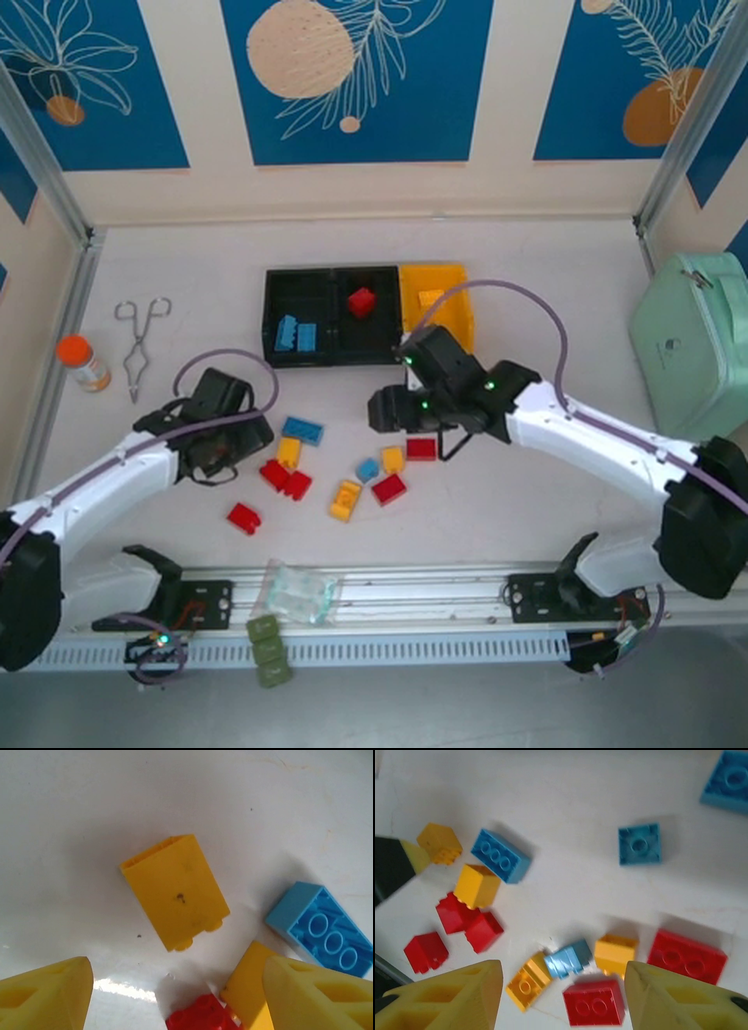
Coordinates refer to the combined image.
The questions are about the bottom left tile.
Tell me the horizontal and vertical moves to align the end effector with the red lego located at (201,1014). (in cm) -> 1.3 cm right, then 5.0 cm down
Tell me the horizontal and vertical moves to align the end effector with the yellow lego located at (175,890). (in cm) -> 0.0 cm left, then 2.3 cm up
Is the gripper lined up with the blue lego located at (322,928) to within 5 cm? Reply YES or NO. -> NO
